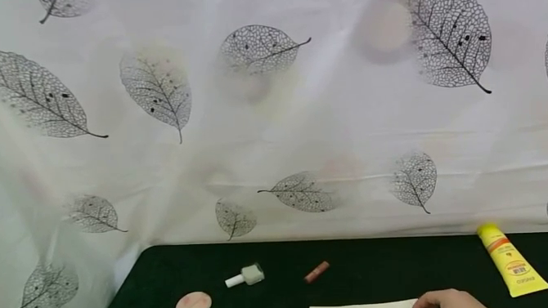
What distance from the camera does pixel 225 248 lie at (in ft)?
2.540

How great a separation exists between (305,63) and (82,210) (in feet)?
1.557

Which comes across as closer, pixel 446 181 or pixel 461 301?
pixel 461 301

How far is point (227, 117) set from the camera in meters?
0.602

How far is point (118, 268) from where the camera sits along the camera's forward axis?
784 mm

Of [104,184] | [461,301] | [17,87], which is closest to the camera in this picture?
[461,301]

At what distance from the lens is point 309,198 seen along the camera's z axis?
669mm

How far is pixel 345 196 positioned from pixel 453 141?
201 mm

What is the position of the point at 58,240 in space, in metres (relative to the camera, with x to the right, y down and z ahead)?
(-0.347, 0.157, 0.659)

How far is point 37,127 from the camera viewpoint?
2.015 feet

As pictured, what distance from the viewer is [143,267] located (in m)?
0.774

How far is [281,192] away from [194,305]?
260 mm

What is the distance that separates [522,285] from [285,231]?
0.413 m

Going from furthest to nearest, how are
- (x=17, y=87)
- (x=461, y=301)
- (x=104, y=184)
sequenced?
1. (x=104, y=184)
2. (x=17, y=87)
3. (x=461, y=301)

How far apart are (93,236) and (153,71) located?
37.7 centimetres

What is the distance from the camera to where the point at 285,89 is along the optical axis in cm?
56.6

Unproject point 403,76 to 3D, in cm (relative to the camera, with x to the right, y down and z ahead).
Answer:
(17.8, -11.6, 52.9)

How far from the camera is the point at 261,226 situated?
2.376ft

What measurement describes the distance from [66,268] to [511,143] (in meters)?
0.719

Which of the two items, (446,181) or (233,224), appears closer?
(446,181)

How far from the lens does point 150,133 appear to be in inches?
25.96

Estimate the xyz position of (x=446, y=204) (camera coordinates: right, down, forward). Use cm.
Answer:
(29.3, 9.3, 62.1)
